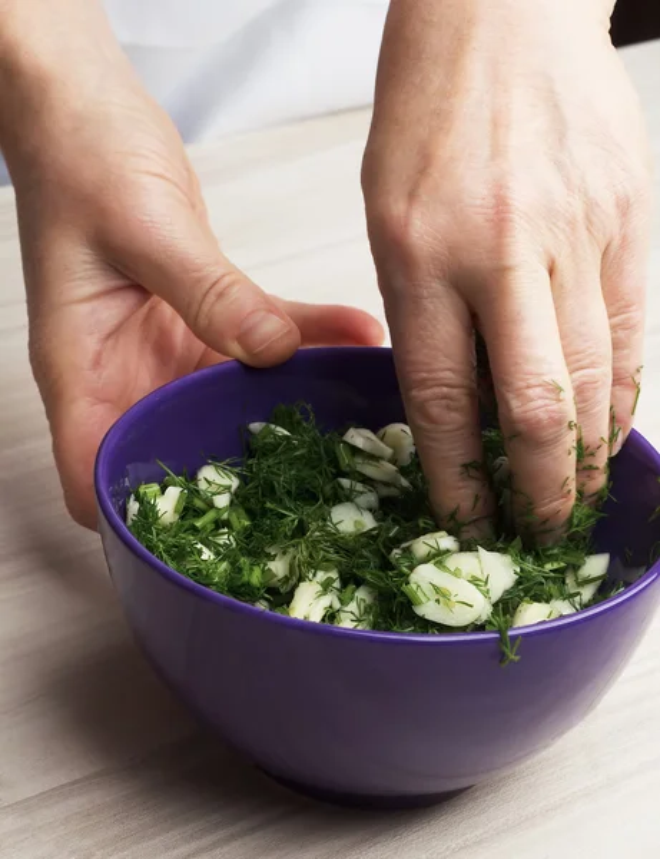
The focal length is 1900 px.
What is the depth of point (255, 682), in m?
0.451
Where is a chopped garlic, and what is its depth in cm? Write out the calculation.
Position in the image: (445, 597)
Opposite edges: (410, 577), (480, 616)
Size in pixels = sqrt((480 - 410)^2 + (616 - 577)^2) = 80 px
Physical size: about 2.0 cm
Distance from the camera = focal length * physical size / size in pixels = 1900 * 2.0 / 80 = 47.5 cm
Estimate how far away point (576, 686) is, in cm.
45.5
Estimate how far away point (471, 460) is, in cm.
51.3
